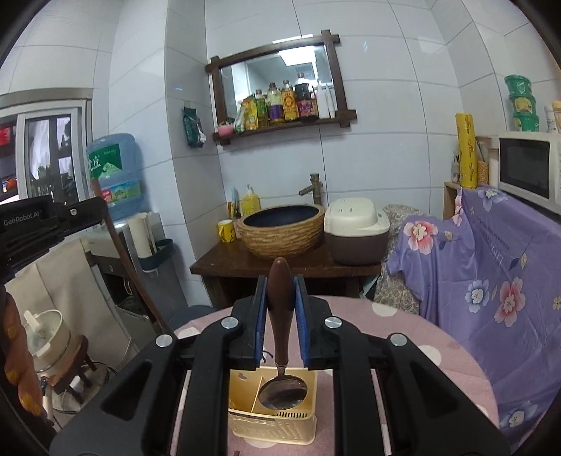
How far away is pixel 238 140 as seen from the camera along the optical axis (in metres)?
1.127

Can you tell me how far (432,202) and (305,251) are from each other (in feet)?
2.589

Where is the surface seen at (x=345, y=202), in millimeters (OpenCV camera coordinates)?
(250, -91, 796)

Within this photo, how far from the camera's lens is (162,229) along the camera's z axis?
0.944m

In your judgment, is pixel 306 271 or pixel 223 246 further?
pixel 223 246

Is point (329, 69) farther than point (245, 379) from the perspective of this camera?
Yes

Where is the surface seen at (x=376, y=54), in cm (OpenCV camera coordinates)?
(51.5, -91.8, 78.1)

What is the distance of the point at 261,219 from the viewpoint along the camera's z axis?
41.32 inches

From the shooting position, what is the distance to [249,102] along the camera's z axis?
0.962m

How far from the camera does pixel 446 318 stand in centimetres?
52.8

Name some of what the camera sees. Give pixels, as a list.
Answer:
- spoon (282,388)

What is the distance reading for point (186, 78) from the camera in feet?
2.758

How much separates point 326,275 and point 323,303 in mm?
676

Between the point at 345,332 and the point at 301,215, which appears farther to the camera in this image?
the point at 301,215

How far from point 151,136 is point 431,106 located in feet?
4.645

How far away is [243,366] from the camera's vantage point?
0.063m

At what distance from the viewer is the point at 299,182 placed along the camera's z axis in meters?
1.127

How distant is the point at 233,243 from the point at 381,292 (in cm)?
74.6
